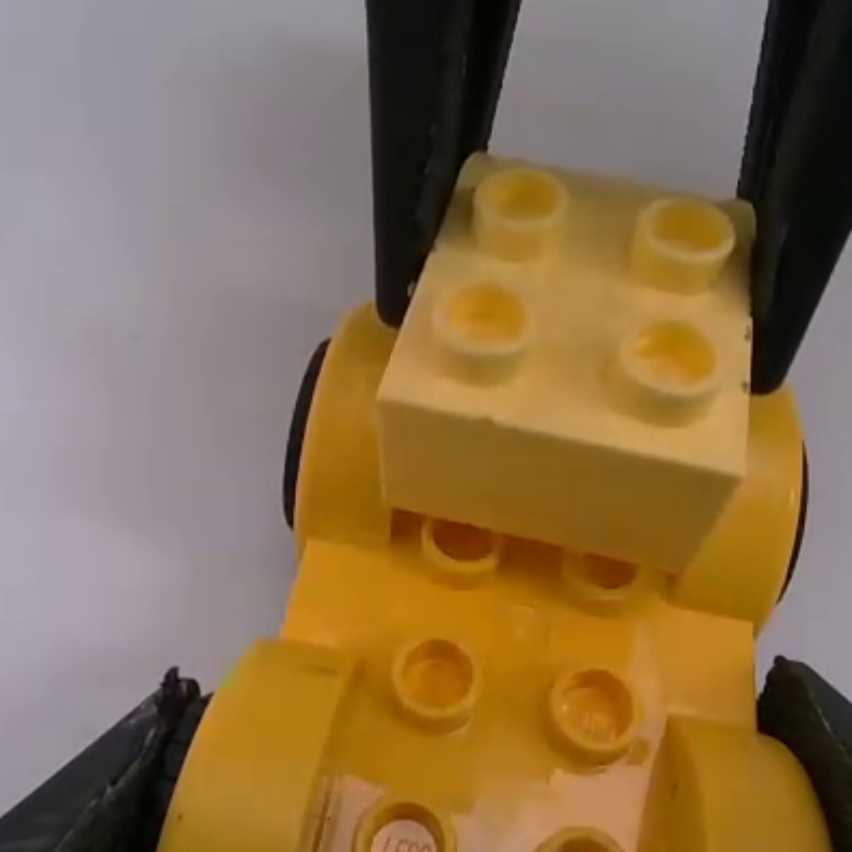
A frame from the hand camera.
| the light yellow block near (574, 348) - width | 1.3 inches |
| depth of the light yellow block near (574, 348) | 3.2 inches |
